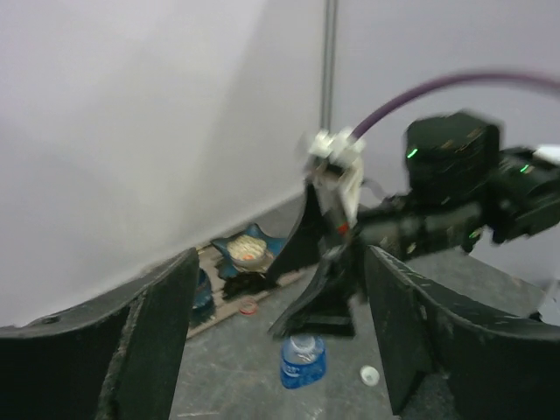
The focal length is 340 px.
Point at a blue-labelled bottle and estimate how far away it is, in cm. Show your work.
Position in the image: (304, 354)
Opposite edges: (282, 362), (325, 362)
Apparent span = 325 - 282 = 43 px
Actual span: about 6.3 cm
Depth = focal length * actual span / apparent span = 340 * 6.3 / 43 = 49.8 cm
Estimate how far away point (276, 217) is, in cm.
104.9
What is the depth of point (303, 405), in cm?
57.7
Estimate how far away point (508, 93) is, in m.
0.73
